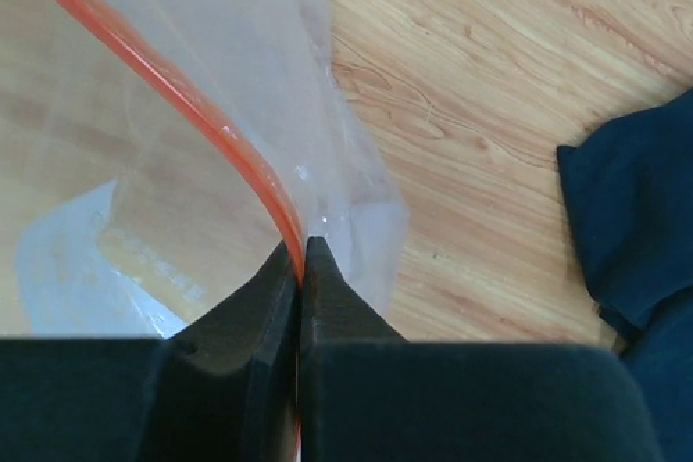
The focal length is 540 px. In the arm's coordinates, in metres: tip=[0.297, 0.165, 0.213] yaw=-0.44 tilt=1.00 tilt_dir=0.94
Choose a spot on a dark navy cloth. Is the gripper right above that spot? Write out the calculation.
Dark navy cloth: at (670, 189)
Spot straight below the gripper: (227, 242)
Error right in the picture ≈ 0.299 m
Error up in the picture ≈ 0.038 m
Picture right, in the arm's axes = (cos(yaw), sin(yaw)) = (cos(-0.44), sin(-0.44)) = (0.905, -0.426)
Picture up, in the arm's axes = (-sin(yaw), cos(yaw)) = (0.426, 0.905)
Move = error right × picture right + error up × picture up = 0.299 × (0.905, -0.426) + 0.038 × (0.426, 0.905) = (0.287, -0.093) m
Goal = tip + move = (0.297, 0.165) + (0.287, -0.093) = (0.584, 0.072) m
Length of the move = √(0.287² + (-0.093)²) = 0.302 m
Lined up (within 0.02 m)? 0.302 ≥ 0.02, so no
